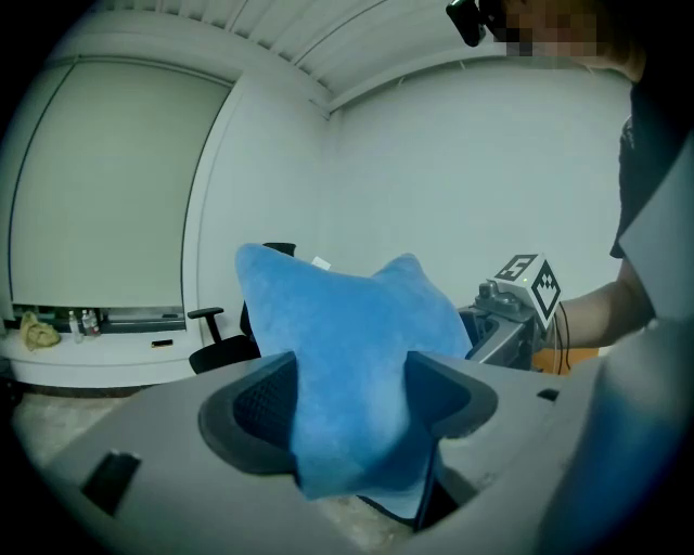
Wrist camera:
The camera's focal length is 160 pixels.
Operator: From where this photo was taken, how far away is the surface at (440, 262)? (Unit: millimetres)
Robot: approx. 845 millimetres
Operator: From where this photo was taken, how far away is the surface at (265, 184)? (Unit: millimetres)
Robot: approx. 1083 millimetres
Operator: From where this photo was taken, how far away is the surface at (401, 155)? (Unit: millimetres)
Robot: approx. 970 millimetres
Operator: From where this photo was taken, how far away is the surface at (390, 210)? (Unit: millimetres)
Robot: approx. 1033 millimetres
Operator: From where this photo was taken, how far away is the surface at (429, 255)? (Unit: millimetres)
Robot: approx. 883 millimetres
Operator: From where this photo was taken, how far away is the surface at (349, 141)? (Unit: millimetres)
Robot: approx. 1254 millimetres
